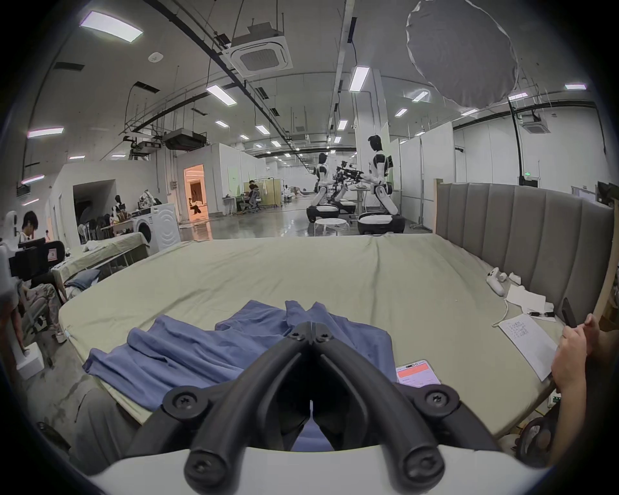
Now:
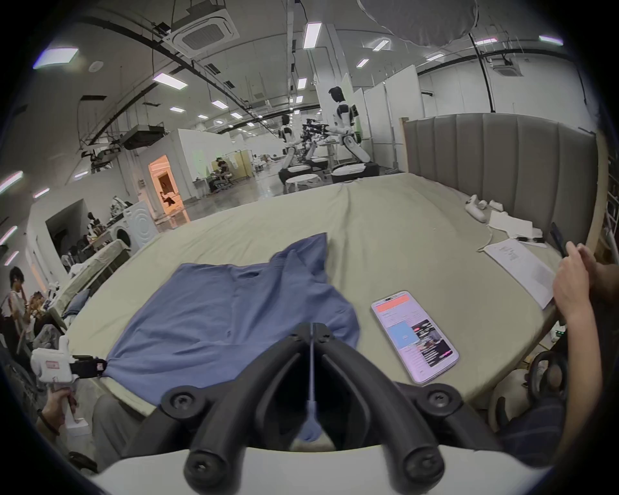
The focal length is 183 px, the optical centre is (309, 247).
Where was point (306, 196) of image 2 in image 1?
[336, 243]
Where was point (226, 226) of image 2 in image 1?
[253, 256]
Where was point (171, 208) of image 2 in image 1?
[196, 216]
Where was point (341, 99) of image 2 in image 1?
[379, 148]
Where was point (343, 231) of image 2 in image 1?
[372, 290]
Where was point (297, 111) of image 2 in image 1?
[333, 151]
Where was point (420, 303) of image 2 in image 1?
[436, 372]
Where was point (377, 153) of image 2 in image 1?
[404, 206]
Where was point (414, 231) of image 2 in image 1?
[437, 300]
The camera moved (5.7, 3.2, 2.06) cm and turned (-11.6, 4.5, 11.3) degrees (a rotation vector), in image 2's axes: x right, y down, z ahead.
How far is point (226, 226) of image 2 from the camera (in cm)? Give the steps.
In image 1: (253, 256)
Lens distortion: too large to triangulate
Estimated depth ~ 80.9 cm
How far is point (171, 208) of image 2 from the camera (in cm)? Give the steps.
In image 1: (196, 216)
Lens distortion: too large to triangulate
Estimated depth ~ 647.1 cm
